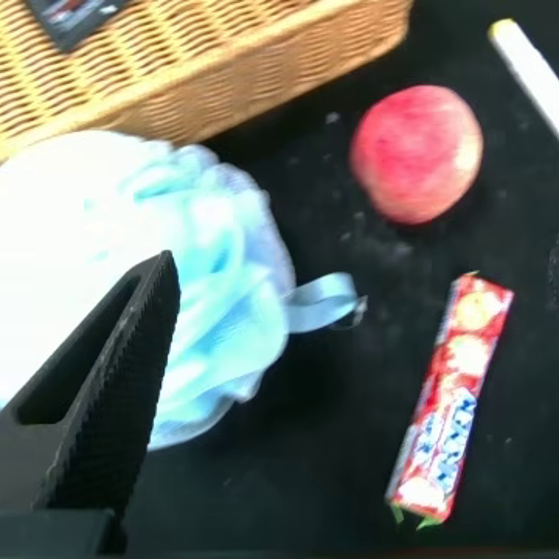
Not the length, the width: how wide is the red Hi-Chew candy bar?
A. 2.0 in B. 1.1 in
B

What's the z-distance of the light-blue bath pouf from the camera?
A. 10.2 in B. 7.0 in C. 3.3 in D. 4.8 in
B

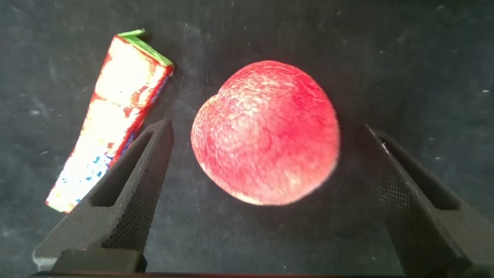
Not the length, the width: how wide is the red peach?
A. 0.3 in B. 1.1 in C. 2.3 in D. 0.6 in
C

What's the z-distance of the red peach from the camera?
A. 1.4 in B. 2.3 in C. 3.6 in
C

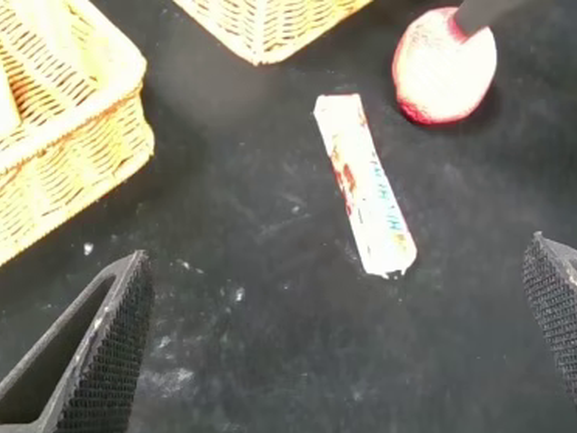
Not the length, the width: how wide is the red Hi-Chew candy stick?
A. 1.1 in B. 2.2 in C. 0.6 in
A

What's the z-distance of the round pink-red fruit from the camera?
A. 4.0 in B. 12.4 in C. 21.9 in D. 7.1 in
B

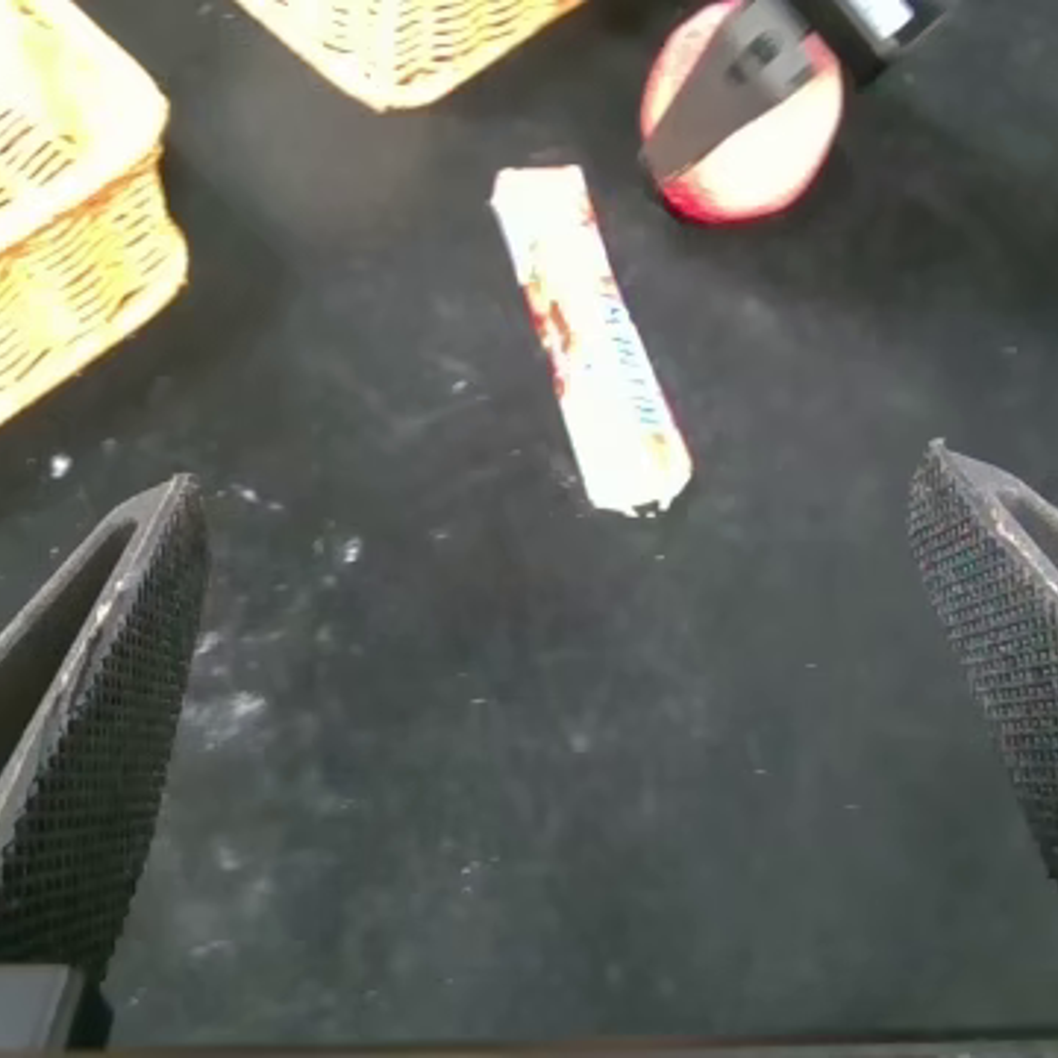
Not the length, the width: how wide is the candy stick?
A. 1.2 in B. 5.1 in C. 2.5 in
A

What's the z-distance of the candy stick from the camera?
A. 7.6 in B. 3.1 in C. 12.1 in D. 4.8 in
C

